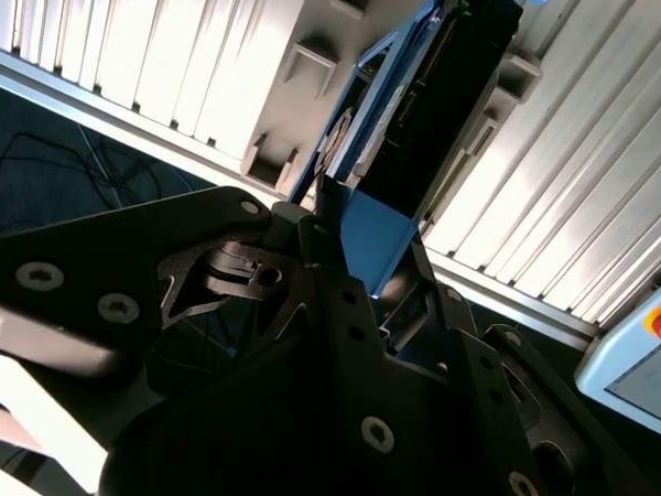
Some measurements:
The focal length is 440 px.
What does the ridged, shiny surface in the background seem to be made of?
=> It seems to be made of metal, probably aluminium.
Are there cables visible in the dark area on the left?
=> Yes, some thin cables.
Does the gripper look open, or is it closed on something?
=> Closed on a blue object.
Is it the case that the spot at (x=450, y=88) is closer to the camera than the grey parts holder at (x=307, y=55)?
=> yes
